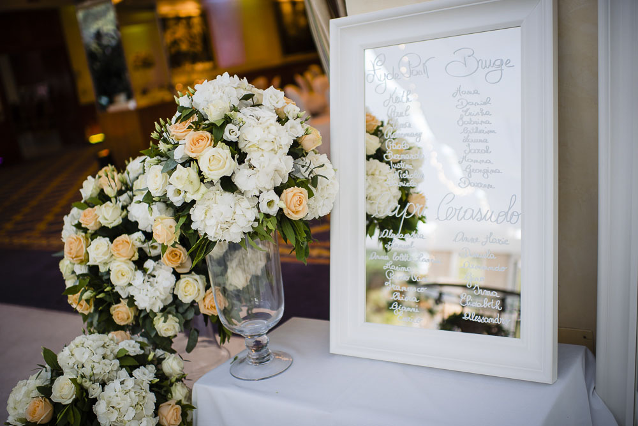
If I'm looking through this camera, how far away is the glass vase foot located at (262, 368) in meters?
1.39 m.
what depth is the point at (539, 9) at
Use meters.
1.22 m.
How far is the white hydrangea bloom located at (322, 187) from where the picture was taken in meters?
1.31 m.
